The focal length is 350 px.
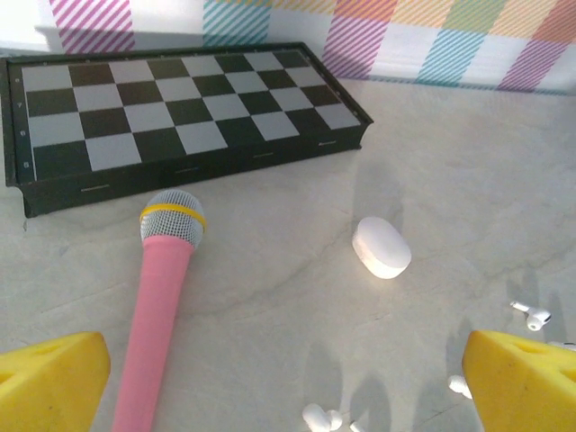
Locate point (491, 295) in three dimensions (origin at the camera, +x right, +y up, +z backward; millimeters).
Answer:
(202, -76, -340)

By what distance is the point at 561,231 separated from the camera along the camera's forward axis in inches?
16.39

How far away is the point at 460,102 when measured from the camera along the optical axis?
1.846ft

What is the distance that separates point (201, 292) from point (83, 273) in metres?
0.094

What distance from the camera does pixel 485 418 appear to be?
3.28 inches

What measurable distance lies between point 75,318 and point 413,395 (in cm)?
26.0

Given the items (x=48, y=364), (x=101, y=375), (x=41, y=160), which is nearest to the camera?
(x=48, y=364)

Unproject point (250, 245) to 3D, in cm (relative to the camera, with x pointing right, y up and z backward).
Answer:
(-2.9, -2.6, -32.3)

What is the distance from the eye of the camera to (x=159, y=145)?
1.058 ft

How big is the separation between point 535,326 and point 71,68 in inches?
20.47

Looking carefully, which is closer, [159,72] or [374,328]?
[374,328]

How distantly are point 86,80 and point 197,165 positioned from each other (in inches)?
5.99

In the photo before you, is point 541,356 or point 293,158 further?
point 293,158

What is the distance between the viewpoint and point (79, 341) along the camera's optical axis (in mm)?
83

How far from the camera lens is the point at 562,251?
15.59 inches

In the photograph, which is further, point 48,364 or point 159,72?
point 159,72

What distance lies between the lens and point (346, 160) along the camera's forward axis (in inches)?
16.56

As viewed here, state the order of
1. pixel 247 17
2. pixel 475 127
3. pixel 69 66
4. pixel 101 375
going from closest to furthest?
pixel 101 375, pixel 69 66, pixel 247 17, pixel 475 127

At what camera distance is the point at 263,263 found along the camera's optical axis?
1.031ft

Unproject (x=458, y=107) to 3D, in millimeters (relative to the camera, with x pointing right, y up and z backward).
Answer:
(276, 172, -551)

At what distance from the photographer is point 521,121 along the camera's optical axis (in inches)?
22.15

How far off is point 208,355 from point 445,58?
576 millimetres

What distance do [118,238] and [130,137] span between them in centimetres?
9.3
